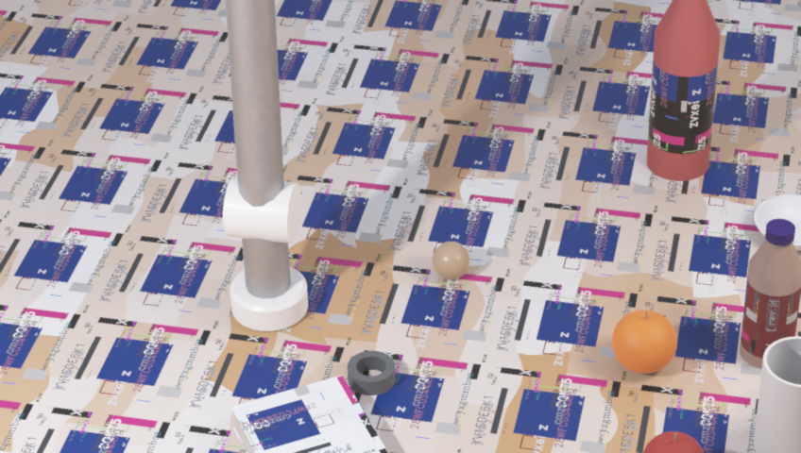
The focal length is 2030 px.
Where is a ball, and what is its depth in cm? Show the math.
Position in the image: (451, 260)
Edges: (451, 242), (451, 278)
Size in pixels = 278 − 242 = 36 px
True size ≈ 4.1 cm
Distance = focal length × true size / size in pixels = 2030 × 4.1 / 36 = 231.2 cm
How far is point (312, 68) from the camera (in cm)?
266.9
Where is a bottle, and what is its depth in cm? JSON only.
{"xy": [771, 293], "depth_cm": 211.5}
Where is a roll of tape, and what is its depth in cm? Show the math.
Position in the image: (374, 381)
Edges: (348, 373), (394, 373)
Size in pixels = 394 − 348 = 46 px
True size ≈ 4.9 cm
Distance = focal length × true size / size in pixels = 2030 × 4.9 / 46 = 216.2 cm
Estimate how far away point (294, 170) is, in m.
2.487
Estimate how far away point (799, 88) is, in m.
2.609
